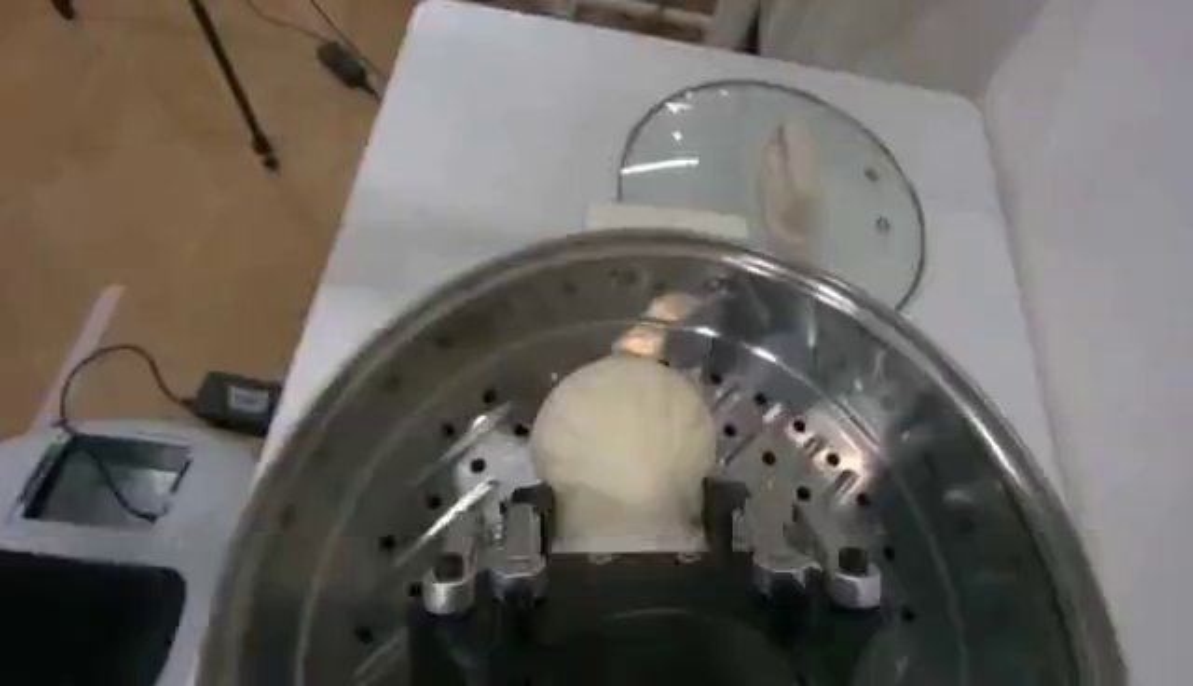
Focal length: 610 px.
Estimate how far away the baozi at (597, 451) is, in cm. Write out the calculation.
True size ≈ 5.9 cm
Edges: (532, 458), (714, 441)
Apparent size = √((714 − 532)² + (458 − 441)²) = 183 px
Depth = focal length × true size ÷ apparent size = 610 × 5.9 ÷ 183 = 19.7 cm
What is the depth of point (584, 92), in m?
0.590
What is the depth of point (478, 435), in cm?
28.1
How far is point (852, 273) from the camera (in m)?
0.517
